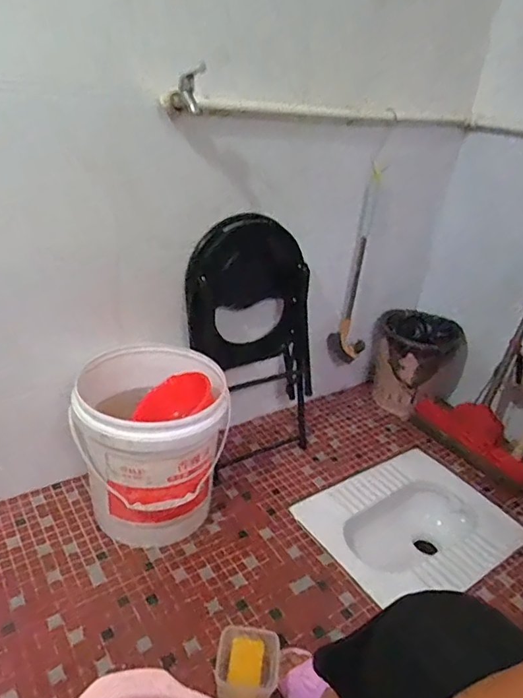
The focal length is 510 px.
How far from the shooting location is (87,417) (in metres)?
0.963

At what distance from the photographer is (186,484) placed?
3.416 ft

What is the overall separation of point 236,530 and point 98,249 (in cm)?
70.0

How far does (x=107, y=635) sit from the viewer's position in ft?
3.017

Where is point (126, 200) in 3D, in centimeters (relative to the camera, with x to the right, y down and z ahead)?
(-27.8, -30.4, 104.8)

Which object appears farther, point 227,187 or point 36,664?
point 227,187

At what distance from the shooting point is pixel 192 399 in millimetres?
1062

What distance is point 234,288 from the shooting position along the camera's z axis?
50.93 inches

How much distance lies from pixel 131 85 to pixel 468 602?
96.1 cm

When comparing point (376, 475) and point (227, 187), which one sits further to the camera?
point (376, 475)

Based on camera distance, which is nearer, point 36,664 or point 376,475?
point 36,664

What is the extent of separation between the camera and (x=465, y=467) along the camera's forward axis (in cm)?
142.2

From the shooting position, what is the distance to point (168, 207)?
3.563 ft

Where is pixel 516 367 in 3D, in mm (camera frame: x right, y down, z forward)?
(704, 50, 1410)

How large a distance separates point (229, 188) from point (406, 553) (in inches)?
41.54

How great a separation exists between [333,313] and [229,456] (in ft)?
1.671

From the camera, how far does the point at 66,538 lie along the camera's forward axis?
109.7 centimetres

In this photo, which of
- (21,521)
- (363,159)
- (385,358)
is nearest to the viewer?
(21,521)

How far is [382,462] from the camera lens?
4.615 feet

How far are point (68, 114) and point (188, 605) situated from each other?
954 mm

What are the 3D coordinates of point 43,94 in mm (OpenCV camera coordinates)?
(-383, -445, 896)

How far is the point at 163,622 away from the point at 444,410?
3.078 ft

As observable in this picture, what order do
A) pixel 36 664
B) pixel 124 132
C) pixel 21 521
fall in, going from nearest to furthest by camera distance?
pixel 36 664, pixel 124 132, pixel 21 521
